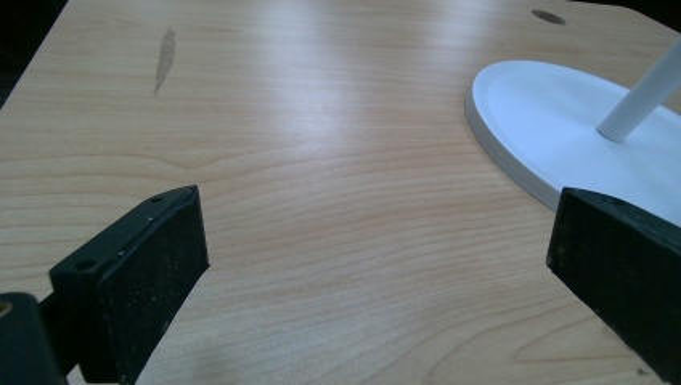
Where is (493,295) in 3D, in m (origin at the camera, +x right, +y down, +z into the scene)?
(0.068, 0.046, 0.154)

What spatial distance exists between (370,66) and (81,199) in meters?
0.21

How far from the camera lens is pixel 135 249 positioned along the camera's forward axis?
0.06 m

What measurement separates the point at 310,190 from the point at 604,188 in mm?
177

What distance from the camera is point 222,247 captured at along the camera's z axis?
146 millimetres

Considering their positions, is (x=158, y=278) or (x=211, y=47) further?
(x=211, y=47)

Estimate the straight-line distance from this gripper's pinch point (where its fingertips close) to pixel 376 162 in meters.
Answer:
0.09

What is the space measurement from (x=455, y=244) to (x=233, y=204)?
0.11 metres

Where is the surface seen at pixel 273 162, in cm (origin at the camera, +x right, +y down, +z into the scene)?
(-3.6, -1.6, 18.6)

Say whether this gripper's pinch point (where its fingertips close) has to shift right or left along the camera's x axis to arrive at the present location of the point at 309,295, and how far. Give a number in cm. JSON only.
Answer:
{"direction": "left", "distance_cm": 2.2}

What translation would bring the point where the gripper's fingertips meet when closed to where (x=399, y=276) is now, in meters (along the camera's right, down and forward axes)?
(0.016, 0.035, 0.041)

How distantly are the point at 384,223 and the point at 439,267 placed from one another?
32 mm

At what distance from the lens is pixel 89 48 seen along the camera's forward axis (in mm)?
228

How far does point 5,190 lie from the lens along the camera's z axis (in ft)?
0.48

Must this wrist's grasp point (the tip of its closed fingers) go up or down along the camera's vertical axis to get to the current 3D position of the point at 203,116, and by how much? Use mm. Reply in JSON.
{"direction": "up", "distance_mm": 46}

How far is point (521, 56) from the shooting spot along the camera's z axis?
35.7cm

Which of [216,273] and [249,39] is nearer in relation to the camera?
[216,273]

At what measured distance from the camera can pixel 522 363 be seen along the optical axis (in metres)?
0.14

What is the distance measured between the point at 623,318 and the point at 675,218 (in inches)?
7.59

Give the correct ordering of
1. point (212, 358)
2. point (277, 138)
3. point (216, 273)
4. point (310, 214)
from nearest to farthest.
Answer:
point (212, 358) < point (216, 273) < point (310, 214) < point (277, 138)

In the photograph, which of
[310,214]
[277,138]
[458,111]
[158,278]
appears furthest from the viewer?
[458,111]

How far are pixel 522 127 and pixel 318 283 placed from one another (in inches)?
7.23

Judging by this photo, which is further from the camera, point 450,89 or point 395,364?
point 450,89

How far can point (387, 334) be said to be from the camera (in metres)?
0.13

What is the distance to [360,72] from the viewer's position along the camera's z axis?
269 millimetres

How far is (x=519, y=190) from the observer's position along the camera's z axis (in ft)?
0.68

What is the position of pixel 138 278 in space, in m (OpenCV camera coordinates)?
(-0.037, 0.016, 0.064)
